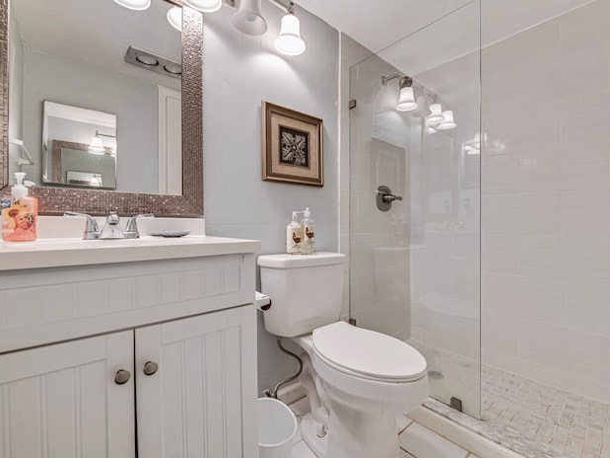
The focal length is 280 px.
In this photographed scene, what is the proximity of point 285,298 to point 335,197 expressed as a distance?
73 cm

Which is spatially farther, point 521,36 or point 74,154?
point 521,36

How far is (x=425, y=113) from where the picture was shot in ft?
5.48

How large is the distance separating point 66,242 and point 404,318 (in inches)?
68.0

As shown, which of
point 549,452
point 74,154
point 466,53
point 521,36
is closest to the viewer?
point 74,154

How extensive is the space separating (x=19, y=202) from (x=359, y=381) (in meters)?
1.12

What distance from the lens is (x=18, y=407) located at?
19.8 inches

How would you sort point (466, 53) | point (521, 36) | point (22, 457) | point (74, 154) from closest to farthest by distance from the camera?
point (22, 457)
point (74, 154)
point (466, 53)
point (521, 36)

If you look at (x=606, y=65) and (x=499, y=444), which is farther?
(x=606, y=65)

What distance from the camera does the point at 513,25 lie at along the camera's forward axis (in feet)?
5.41

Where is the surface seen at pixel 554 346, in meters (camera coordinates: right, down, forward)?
(1.40, 0.66, 1.61)

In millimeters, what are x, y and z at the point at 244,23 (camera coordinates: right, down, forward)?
(-253, -861, 1177)

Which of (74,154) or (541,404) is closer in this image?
(74,154)

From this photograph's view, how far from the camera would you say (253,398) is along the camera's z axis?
797 millimetres

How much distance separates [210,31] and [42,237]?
3.32ft

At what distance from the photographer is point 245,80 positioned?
4.26ft

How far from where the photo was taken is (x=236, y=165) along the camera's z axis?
4.17 feet

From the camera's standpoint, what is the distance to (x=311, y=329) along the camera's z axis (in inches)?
51.3

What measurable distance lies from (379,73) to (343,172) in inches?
25.6

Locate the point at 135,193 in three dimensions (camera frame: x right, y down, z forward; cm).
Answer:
(-62, -13, 102)

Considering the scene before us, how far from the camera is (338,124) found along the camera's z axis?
171 cm

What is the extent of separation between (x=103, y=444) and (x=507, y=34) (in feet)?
8.45

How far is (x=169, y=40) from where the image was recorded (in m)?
1.09
